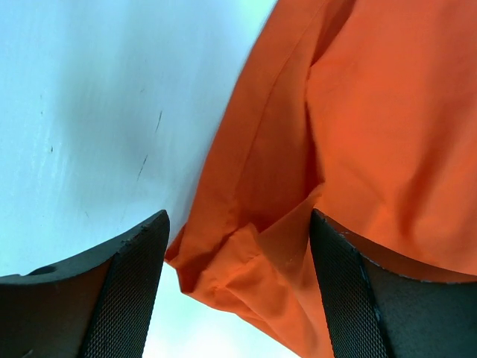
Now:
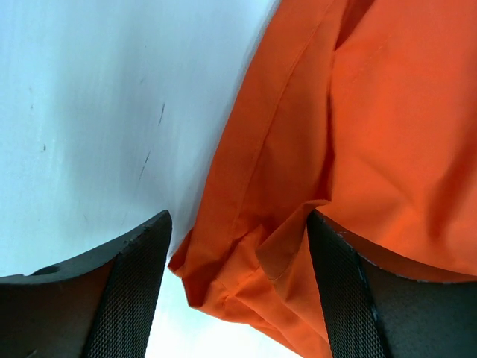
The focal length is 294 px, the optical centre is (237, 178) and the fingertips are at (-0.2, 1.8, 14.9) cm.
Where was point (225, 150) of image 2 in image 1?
[217, 152]
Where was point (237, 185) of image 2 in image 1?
[226, 185]
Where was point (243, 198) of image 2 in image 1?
[233, 195]
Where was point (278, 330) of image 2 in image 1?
[264, 321]
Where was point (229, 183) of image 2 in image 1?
[219, 184]
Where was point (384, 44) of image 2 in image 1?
[355, 62]
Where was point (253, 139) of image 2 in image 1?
[241, 142]
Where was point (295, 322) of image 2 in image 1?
[281, 314]
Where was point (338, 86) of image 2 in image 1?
[314, 97]
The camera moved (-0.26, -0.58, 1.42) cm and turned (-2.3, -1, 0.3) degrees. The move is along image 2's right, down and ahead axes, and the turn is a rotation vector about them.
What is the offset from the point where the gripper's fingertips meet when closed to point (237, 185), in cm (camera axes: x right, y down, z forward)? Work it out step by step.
Match in image 1: (226, 185)
Lens distortion: small
Without the rotation = (226, 185) rotated by (2.3, 1, -0.3) degrees = (231, 173)
Shift in y = 173 - 185 = -12 px
Pixels from centre = 173 - 178 = -5 px
Depth = (focal length * move down - pixels from centre * move ahead) / shift = (294 * (-0.58) - (-5) * 1.42) / (-12) = (-170.52 - (-7.1)) / (-12) = -163.42 / (-12) = 13.6 cm
Right of the camera = (x - centre x) * depth / focal length = (237 - 237) * 13.6 / 294 = 0.0 cm
Down from the camera = (y - centre y) * depth / focal length = (185 - 178) * 13.6 / 294 = 0.3 cm
Offset = (right, down, depth) - fingertips = (0.0, 0.3, 13.6) - (-0.2, 1.8, 14.9) = (0.2, -1.5, -1.3) cm
Between the fingers? no
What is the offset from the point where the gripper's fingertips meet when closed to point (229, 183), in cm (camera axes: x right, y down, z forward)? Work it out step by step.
Match in image 1: (219, 184)
Lens distortion: small
Without the rotation = (219, 184) rotated by (2.3, 1, -0.3) degrees = (224, 172)
Shift in y = 172 - 183 = -11 px
Pixels from centre = 172 - 178 = -6 px
Depth = (focal length * move down - pixels from centre * move ahead) / shift = (294 * (-0.58) - (-6) * 1.42) / (-11) = (-170.52 - (-8.52)) / (-11) = -162 / (-11) = 14.7 cm
Right of the camera = (x - centre x) * depth / focal length = (229 - 237) * 14.7 / 294 = -0.4 cm
Down from the camera = (y - centre y) * depth / focal length = (183 - 178) * 14.7 / 294 = 0.2 cm
Offset = (right, down, depth) - fingertips = (-0.4, 0.2, 14.7) - (-0.2, 1.8, 14.9) = (-0.2, -1.6, -0.2) cm
Between the fingers? maybe
